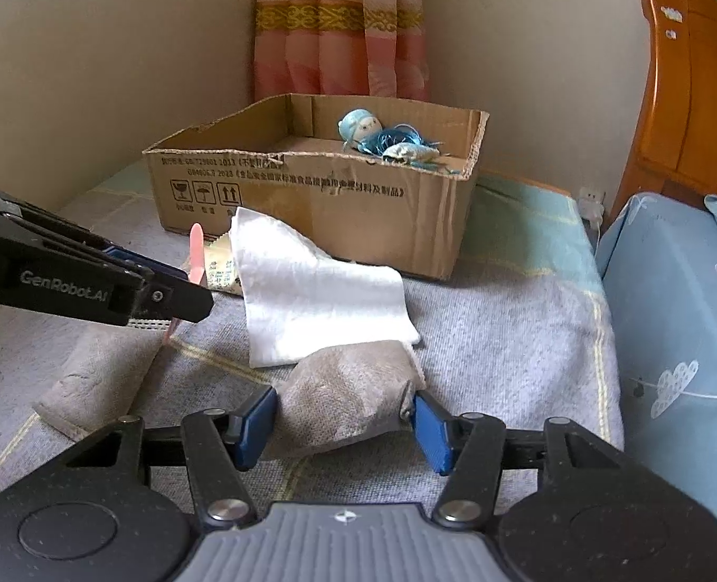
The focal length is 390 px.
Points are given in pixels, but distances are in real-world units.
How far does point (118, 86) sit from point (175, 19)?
0.162 meters

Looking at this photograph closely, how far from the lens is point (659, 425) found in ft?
1.550

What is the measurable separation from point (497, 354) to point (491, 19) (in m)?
1.028

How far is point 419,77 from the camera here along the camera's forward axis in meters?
0.794

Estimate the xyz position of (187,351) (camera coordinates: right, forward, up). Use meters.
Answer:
(-0.099, 0.210, -0.035)

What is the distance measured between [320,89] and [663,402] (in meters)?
0.849

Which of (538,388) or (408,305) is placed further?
(408,305)

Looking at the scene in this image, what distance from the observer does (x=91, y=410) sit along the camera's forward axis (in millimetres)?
157

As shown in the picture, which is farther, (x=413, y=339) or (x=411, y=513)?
(x=413, y=339)

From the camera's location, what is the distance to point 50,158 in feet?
1.134

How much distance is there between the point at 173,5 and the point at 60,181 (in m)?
0.336

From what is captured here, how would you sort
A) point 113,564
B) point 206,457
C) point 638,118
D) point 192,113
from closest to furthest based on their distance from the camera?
point 113,564
point 206,457
point 192,113
point 638,118

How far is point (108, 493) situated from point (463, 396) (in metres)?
0.172

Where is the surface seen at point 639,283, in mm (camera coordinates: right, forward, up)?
(607, 691, 22)

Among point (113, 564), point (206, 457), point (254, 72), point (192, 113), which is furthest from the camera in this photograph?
point (254, 72)

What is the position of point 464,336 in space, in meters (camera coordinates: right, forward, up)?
(0.062, 0.224, -0.027)

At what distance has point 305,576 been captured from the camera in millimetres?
39

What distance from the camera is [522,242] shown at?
12.26 inches

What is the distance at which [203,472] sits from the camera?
0.063 m

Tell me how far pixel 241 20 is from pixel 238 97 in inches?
6.66

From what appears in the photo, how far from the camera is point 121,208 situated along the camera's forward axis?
1.155ft

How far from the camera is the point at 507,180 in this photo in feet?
1.380

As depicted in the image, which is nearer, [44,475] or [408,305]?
[44,475]
